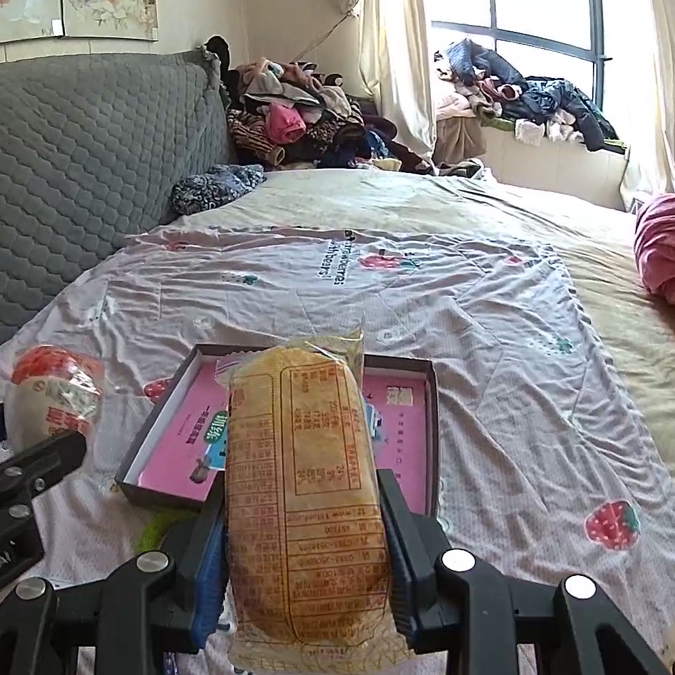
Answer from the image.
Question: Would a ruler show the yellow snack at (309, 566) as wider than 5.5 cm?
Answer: Nope.

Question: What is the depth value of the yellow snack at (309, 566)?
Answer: About 8.5 cm.

